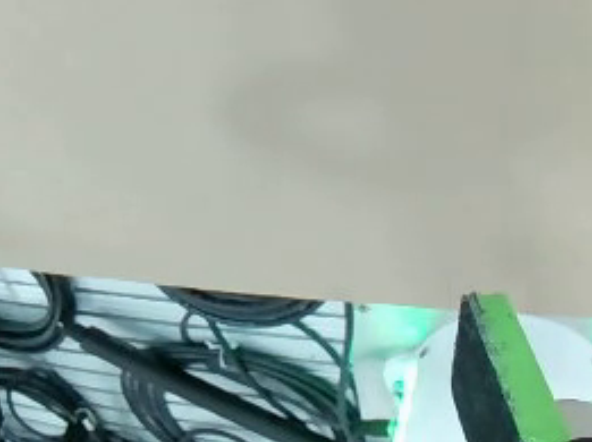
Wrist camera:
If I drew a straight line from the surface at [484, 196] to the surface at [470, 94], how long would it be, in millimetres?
48 mm
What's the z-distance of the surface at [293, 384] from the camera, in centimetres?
68.4 cm
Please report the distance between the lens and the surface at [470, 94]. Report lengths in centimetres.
29.1 cm
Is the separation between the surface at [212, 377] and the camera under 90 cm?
yes
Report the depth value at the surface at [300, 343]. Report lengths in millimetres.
657 mm
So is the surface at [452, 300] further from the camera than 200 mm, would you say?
yes
